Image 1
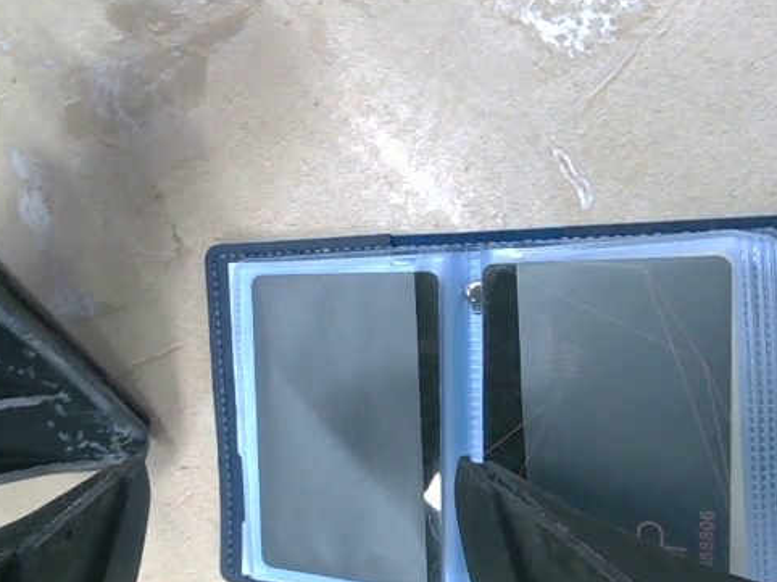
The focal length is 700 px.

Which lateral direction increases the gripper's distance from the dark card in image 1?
Left
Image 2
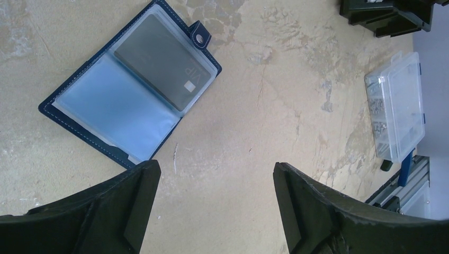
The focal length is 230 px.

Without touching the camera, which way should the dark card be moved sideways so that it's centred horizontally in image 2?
Right
